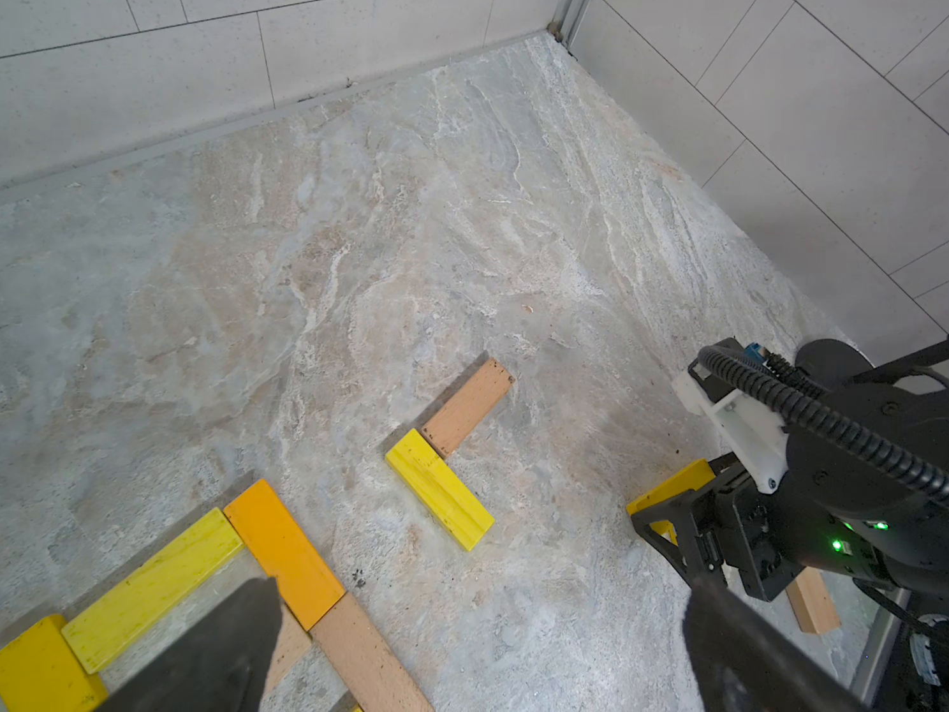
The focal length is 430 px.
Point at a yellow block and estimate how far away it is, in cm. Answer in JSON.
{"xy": [455, 506], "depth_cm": 31.3}
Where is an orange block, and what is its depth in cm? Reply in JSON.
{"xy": [310, 588], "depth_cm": 26.6}
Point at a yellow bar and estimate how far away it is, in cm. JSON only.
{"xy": [37, 675], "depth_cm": 22.2}
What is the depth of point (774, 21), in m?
0.498
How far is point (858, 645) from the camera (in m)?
0.368
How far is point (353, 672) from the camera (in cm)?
25.6
